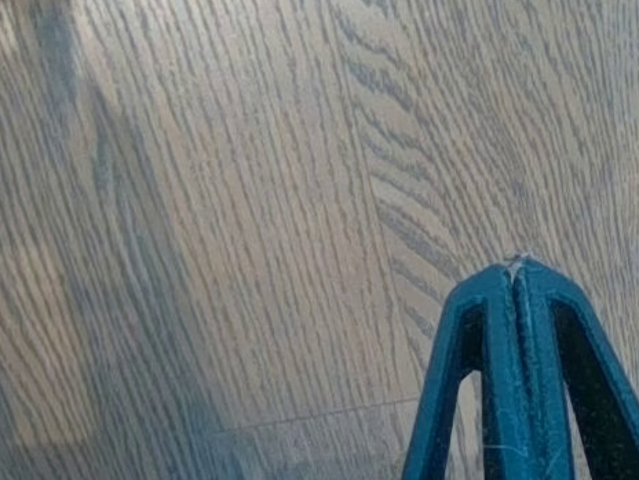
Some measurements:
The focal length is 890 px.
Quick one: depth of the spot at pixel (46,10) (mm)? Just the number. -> 463
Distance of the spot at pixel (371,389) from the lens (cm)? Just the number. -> 50.2
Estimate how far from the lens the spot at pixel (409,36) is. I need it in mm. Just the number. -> 438
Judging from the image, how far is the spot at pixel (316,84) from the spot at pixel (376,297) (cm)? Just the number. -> 11.6
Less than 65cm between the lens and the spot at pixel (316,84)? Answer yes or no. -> yes
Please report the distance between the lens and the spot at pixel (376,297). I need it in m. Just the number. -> 0.483
